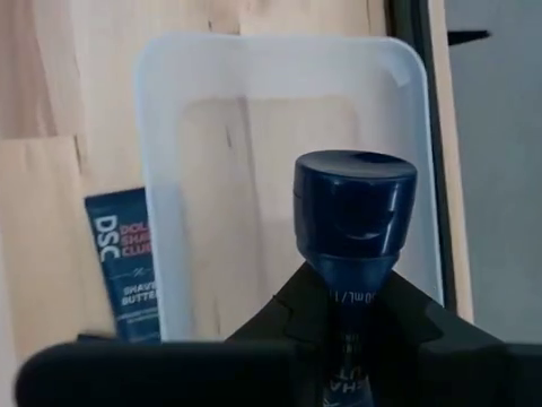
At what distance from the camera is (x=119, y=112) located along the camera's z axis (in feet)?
0.678

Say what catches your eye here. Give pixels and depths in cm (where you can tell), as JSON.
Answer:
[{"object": "navy tube", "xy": [353, 221], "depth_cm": 7.3}, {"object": "clear bin", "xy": [283, 68]}]

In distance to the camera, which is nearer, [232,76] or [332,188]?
[332,188]

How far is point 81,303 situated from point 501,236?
124.3 centimetres

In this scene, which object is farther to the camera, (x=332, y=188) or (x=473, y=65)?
(x=473, y=65)

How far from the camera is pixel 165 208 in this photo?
20.9cm

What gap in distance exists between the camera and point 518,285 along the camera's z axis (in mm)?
1129

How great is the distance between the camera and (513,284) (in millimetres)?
1125

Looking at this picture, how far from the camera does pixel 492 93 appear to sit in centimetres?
109.5

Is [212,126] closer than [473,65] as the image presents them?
Yes

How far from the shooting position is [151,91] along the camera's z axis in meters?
0.206

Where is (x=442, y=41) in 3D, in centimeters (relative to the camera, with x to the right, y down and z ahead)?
(10.9, -10.3, 22.2)

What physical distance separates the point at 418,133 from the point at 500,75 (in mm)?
1196

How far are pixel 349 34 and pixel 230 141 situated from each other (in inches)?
4.00

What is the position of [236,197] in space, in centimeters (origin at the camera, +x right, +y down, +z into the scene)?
(-1.9, -0.4, 21.4)

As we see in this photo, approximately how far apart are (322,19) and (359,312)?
0.200 metres

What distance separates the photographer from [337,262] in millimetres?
76

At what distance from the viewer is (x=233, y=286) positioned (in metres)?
0.214
